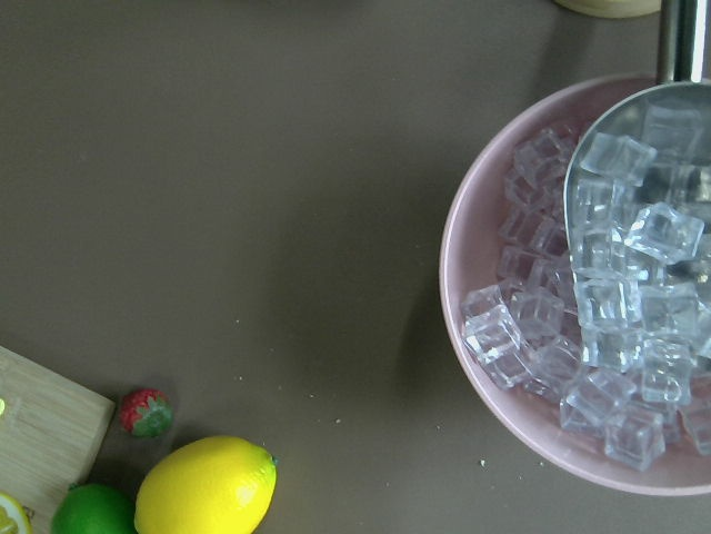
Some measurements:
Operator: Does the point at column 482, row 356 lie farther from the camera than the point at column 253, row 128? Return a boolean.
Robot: false
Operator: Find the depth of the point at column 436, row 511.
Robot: approximately 339 millimetres
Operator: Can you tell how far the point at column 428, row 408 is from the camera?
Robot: approximately 345 millimetres
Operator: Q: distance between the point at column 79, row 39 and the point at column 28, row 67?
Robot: approximately 46 millimetres
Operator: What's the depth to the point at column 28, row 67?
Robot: approximately 399 millimetres
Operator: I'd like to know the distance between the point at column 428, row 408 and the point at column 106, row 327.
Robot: approximately 238 millimetres
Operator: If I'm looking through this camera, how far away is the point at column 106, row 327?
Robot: approximately 375 millimetres
